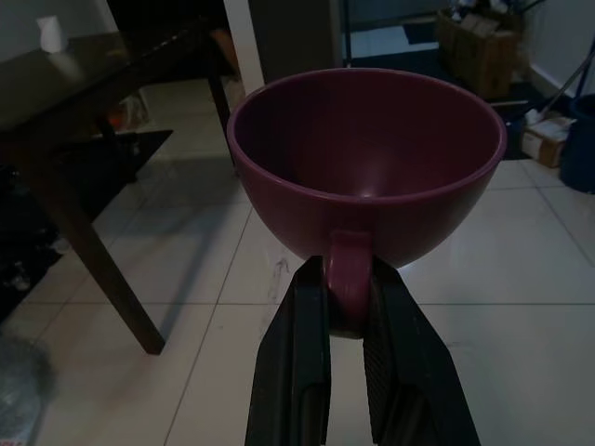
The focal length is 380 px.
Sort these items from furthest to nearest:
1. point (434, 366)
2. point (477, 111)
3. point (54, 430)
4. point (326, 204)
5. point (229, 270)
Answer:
1. point (229, 270)
2. point (54, 430)
3. point (477, 111)
4. point (326, 204)
5. point (434, 366)

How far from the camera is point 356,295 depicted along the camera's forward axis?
0.286ft

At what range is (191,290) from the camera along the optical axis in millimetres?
1201

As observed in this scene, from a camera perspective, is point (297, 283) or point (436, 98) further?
point (436, 98)

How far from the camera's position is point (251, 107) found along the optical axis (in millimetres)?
138

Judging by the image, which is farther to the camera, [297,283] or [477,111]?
[477,111]

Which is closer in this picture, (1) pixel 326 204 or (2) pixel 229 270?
(1) pixel 326 204

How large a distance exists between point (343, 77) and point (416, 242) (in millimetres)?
85

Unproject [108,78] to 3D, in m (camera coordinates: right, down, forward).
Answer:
(-0.449, -0.333, 0.891)

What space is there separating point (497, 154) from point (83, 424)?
3.641ft

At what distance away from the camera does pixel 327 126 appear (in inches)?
6.62

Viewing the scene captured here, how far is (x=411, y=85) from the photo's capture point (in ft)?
0.51

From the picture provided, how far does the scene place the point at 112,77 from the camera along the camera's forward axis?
0.90 m

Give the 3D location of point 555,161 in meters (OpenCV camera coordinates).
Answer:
(0.924, -0.206, 1.347)

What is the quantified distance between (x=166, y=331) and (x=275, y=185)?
1114mm

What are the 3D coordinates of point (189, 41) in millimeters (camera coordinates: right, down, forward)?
(-358, -586, 1241)

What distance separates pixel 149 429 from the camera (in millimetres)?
870

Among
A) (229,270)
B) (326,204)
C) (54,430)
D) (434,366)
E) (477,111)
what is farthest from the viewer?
(229,270)

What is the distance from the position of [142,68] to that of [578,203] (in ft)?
4.53

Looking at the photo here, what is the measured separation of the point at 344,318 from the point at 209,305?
3.655 ft

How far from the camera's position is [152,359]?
102.7cm

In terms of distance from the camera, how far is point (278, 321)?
0.08 m

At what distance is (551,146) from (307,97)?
149.6 centimetres
